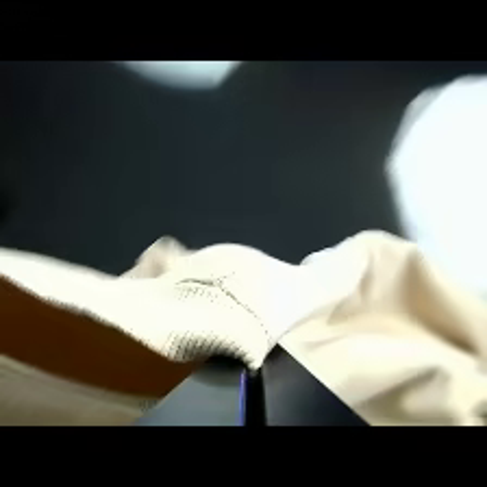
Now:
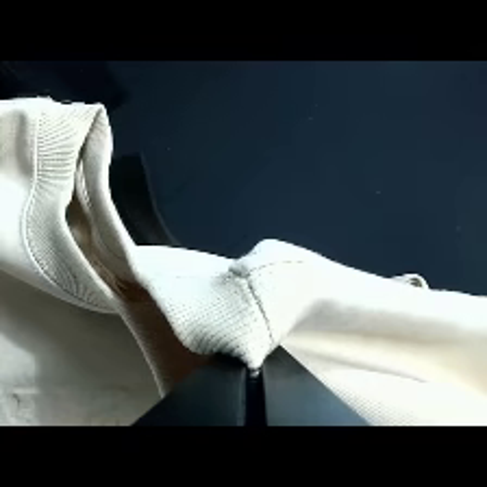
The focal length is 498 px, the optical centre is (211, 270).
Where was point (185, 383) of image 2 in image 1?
on the gripper
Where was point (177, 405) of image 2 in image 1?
on the gripper
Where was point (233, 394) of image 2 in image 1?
on the gripper
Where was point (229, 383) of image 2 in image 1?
on the gripper
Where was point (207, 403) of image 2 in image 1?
on the gripper
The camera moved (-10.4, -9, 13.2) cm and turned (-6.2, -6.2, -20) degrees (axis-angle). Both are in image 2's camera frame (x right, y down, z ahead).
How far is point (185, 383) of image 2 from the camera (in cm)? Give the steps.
Same point in image 1: it moves with the camera, so can't triangulate
Depth by eye ≈ 12.1 cm
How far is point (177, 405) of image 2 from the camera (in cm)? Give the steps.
Same point in image 1: it moves with the camera, so can't triangulate
Depth by eye ≈ 11.1 cm
